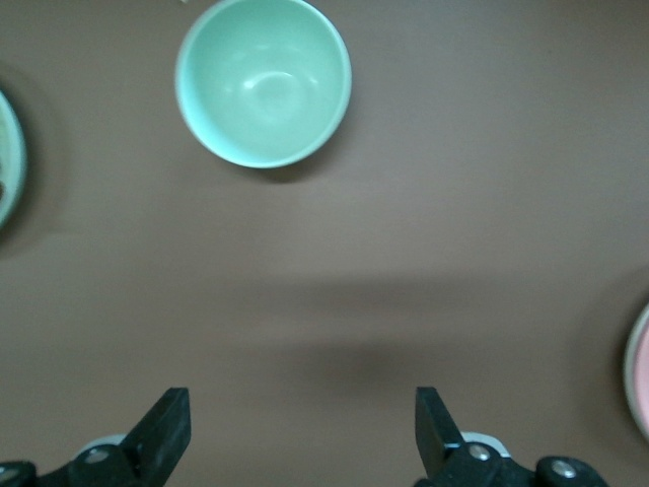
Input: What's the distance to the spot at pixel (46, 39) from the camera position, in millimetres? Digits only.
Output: 370
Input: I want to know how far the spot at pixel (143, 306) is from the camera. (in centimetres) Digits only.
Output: 37.7
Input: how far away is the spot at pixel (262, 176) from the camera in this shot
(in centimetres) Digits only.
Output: 36.2
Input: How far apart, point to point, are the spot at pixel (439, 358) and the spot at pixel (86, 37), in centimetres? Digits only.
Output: 44.6
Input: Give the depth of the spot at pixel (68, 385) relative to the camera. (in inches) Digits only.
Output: 15.2
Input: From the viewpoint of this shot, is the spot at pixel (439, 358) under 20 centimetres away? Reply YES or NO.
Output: NO
